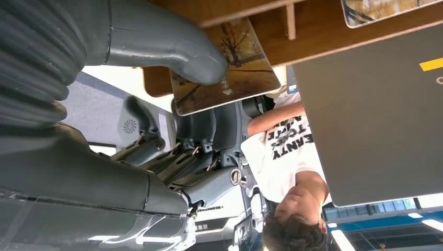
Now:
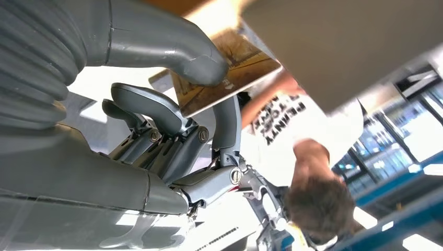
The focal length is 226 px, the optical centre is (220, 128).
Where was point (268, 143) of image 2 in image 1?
[275, 157]
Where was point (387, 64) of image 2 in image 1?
[418, 174]
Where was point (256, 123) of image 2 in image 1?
[270, 134]
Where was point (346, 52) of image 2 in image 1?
[378, 137]
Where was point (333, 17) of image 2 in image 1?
[381, 88]
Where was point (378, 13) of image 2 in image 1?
[435, 107]
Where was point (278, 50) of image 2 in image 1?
[307, 101]
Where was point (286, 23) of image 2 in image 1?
[327, 71]
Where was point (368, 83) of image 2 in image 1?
[387, 187]
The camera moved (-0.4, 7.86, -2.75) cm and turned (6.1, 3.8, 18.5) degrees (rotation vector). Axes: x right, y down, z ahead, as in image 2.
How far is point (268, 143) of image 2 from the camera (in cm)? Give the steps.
Match in image 1: (275, 157)
Lens distortion: small
With the camera's turn undone = (275, 157) rotated by (-6.1, -3.8, -18.5) degrees = (270, 164)
Disparity in y = 164 - 143 = 21 px
Pixels from centre = 164 - 128 = 36 px
Depth = (focal length × move down - pixels from centre × move ahead) / disparity = (226 × 7.86 - 36 × (-2.75)) / 21 = (1776.36 - (-99)) / 21 = 1875.36 / 21 = 89.3 cm
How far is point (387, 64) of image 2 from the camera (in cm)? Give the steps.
Match in image 1: (418, 174)
Lens distortion: small
With the camera's turn undone = (418, 174) rotated by (-6.1, -3.8, -18.5) degrees = (403, 135)
Disparity in y = 135 - 64 = 71 px
Pixels from centre = 135 - 128 = 7 px
Depth = (focal length × move down - pixels from centre × move ahead) / disparity = (226 × 7.86 - 7 × (-2.75)) / 71 = (1776.36 - (-19.25)) / 71 = 1795.61 / 71 = 25.3 cm
